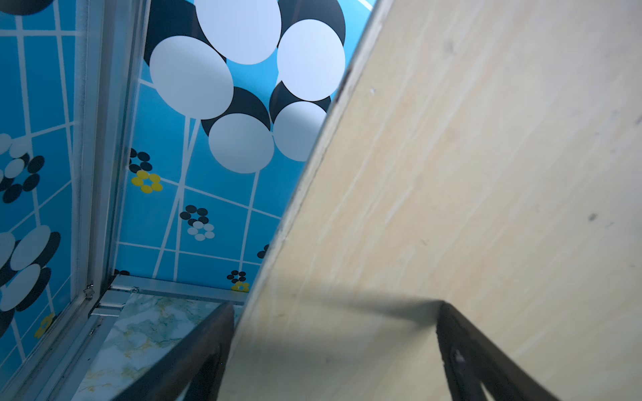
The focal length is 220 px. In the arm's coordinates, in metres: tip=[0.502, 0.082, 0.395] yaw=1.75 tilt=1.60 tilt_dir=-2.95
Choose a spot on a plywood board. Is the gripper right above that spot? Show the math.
Plywood board: pixel (469, 195)
Spot straight below the gripper: (331, 315)
Error right in the picture ~ 0.017 m
Error up in the picture ~ 0.003 m
Picture right, in the arm's axes = (cos(yaw), sin(yaw)) = (cos(1.75), sin(1.75)) = (-0.178, 0.984)
Picture up, in the arm's axes = (-sin(yaw), cos(yaw)) = (-0.984, -0.178)
Move = error right * picture right + error up * picture up = 0.017 * (-0.178, 0.984) + 0.003 * (-0.984, -0.178) = (-0.006, 0.016) m
Goal = tip + move = (0.502, 0.082) + (-0.006, 0.016) = (0.496, 0.098) m
Length of the move = sqrt((-0.006)**2 + 0.016**2) = 0.017 m
Lined up (within 0.02 m)? 0.017 < 0.02, so yes
